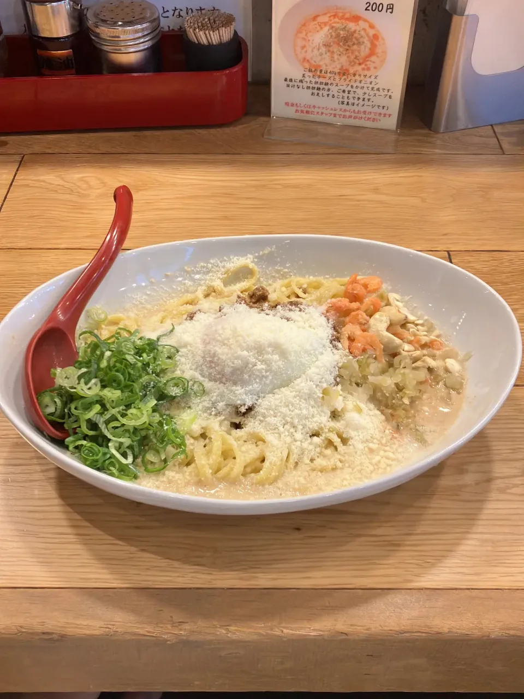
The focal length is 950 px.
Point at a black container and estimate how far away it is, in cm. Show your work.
Position in the image: (212, 54)
Edge pixels: (185, 55), (241, 53)
Size in pixels = √((241 − 185)² + (55 − 53)²) = 56 px
Physical size ≈ 4.3 cm
Depth = focal length × physical size / size in pixels = 950 × 4.3 / 56 = 72.9 cm
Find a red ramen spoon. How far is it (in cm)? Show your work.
Position in the image: (69, 317)
Edge pixels: (29, 414), (127, 187)
Size in pixels = √((127 − 29)² + (414 − 187)²) = 247 px
Physical size ≈ 13.5 cm
Depth = focal length × physical size / size in pixels = 950 × 13.5 / 247 = 51.9 cm
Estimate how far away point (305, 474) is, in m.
0.476
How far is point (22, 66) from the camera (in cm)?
78.4
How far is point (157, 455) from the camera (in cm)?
47.5
